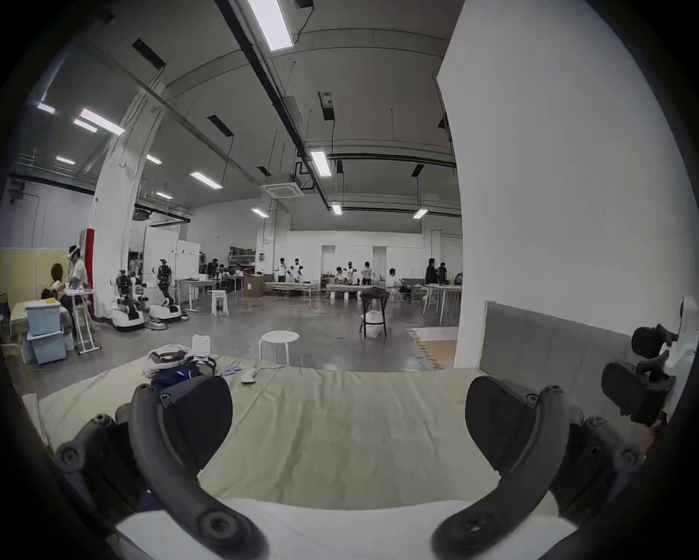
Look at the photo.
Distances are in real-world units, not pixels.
Euclidean the point at (260, 324)–the point at (341, 142): 5.93 m.
the point at (336, 124) depth: 4.97 m.
distant one of the point at (389, 325), the point at (412, 417): The point at (389, 325).
estimated depth of the point at (260, 324): 3.64 m.
